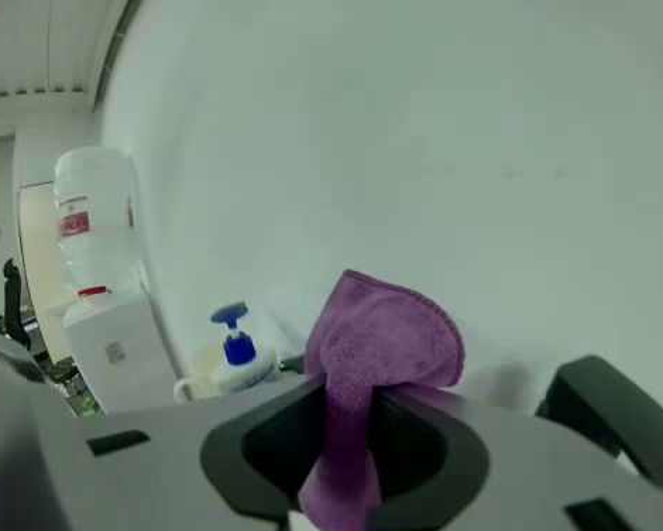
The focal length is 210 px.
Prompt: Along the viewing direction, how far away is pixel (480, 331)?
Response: 120 mm.

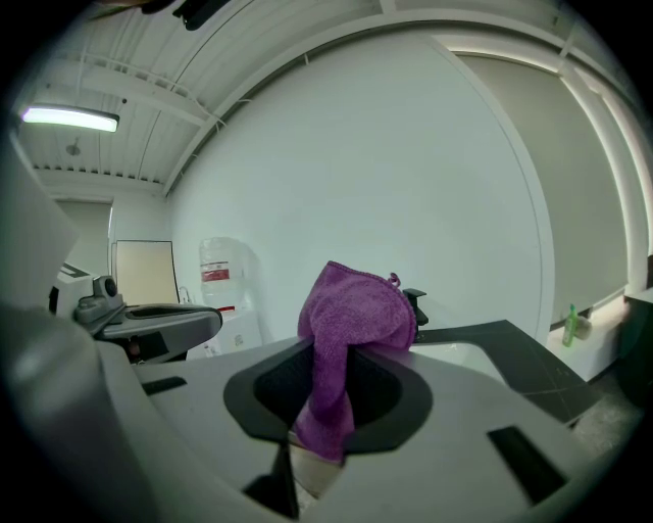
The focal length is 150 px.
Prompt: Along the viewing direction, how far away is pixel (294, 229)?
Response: 771 mm.

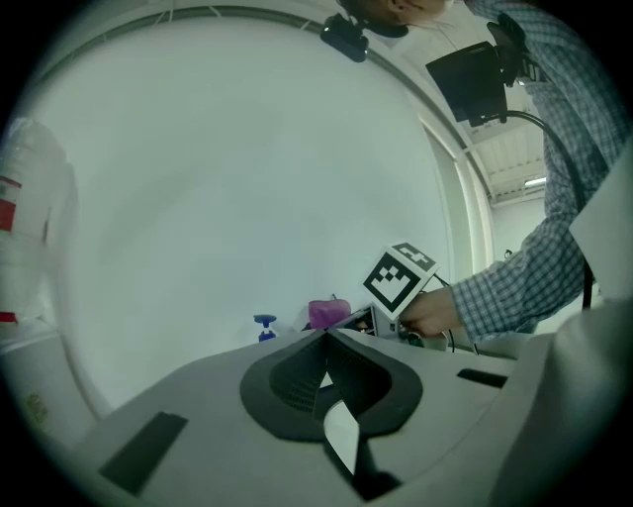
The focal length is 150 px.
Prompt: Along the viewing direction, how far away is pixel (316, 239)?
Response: 335 mm.

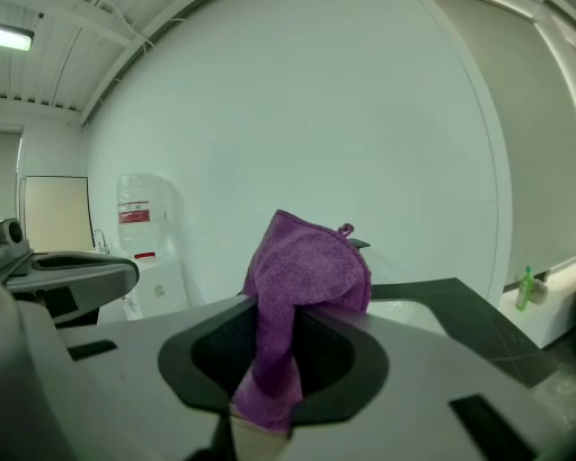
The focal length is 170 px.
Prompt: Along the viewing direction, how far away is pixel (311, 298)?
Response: 92 mm.

